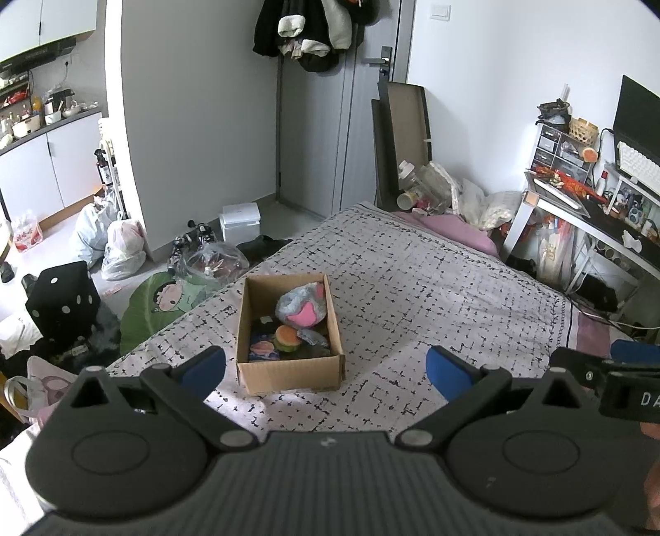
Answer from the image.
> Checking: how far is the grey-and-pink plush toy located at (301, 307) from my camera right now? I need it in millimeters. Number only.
521
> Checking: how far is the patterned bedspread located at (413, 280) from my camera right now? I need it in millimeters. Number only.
706
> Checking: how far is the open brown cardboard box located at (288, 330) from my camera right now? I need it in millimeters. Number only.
522
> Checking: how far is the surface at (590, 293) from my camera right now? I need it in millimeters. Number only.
864
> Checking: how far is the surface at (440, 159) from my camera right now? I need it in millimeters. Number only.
1211
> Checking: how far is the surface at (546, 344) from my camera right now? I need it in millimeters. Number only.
554
